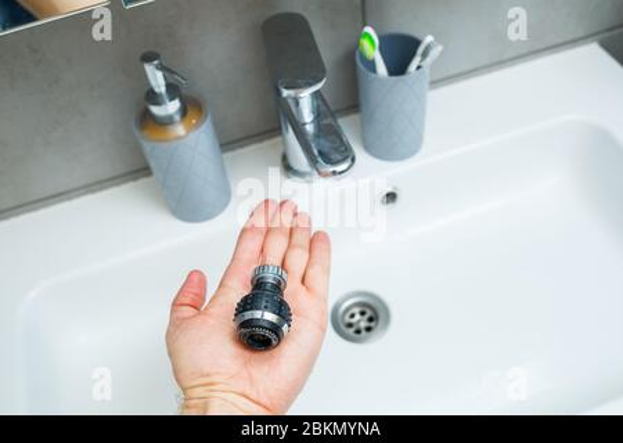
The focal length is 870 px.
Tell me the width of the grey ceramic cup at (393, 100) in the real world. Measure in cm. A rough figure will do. 6
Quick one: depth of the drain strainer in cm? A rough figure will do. 91
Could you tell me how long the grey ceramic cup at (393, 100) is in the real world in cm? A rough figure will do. 12
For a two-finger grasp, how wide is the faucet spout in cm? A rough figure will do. 4
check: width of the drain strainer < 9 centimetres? Yes
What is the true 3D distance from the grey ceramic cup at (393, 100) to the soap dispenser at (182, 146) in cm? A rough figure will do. 21
